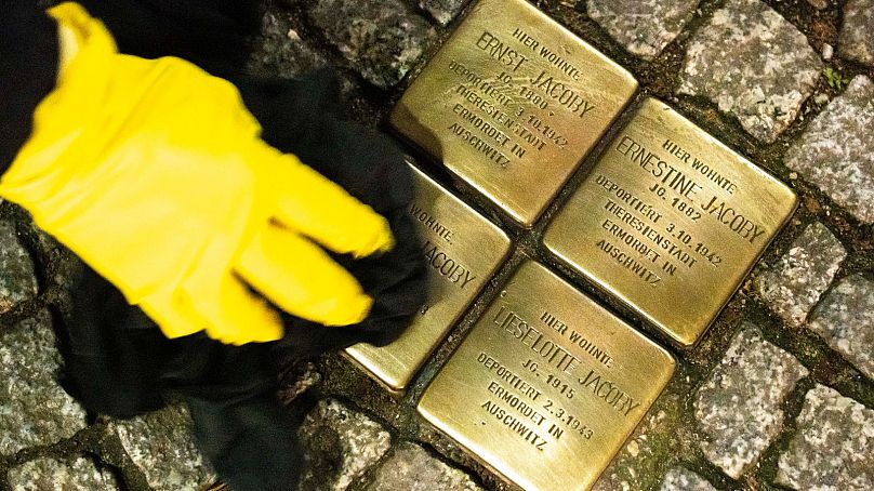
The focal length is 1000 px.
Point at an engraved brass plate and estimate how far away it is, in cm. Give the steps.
Location: (670, 222)
Opposite edges: (548, 248), (793, 194)
Span in the image = √((793 - 548)² + (248 - 194)²) = 251 px
Actual span ≈ 13.3 cm
Distance from the camera = focal length × actual span / span in the image = 1000 × 13.3 / 251 = 53.0 cm
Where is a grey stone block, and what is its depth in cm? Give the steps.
Location: (744, 400)
Opposite edges: (722, 468), (766, 341)
Span in the image = √((766 - 722)² + (468 - 341)²) = 134 px
Actual span ≈ 7.2 cm
Distance from the camera = focal length × actual span / span in the image = 1000 × 7.2 / 134 = 53.7 cm
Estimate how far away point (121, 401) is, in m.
0.516
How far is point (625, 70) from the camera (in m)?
0.547
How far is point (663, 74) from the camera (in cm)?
55.4
